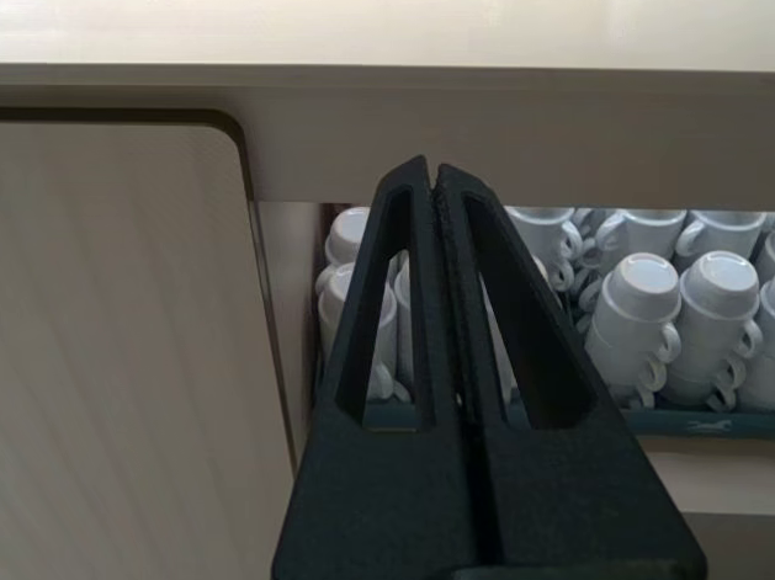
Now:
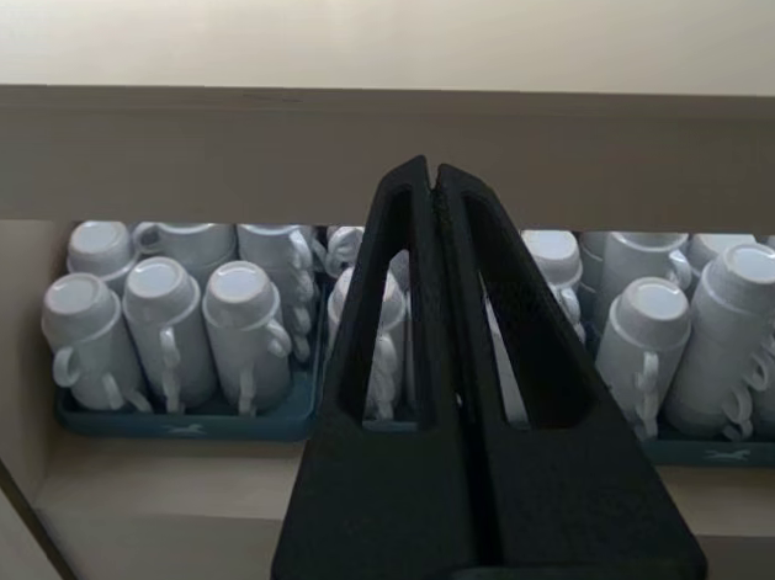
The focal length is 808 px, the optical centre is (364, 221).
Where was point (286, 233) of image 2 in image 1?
[559, 222]
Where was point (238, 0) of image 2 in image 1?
out of view
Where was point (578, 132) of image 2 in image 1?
out of view
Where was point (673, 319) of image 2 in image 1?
out of view
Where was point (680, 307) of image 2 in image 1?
out of view
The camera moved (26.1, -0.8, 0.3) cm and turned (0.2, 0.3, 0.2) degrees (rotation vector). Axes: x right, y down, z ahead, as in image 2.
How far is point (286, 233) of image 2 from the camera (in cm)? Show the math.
Match in image 1: (559, 222)
Lens distortion: small
Corrected for the turn = (559, 222) rotated by (-0.2, -0.3, -0.2) degrees = (555, 224)
Disparity in x = 555 − 286 = 269 px
Pixels from centre = 555 − 364 = 191 px
Depth = (focal length × move right − pixels from centre × move ahead) / disparity = (808 × 26.1 − 191 × 0.3) / 269 = (21088.8 − 57.3) / 269 = 21031.5 / 269 = 78.2 cm
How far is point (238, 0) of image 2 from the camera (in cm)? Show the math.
Match in image 1: out of view, so can't triangulate
Depth ≈ 48.6 cm
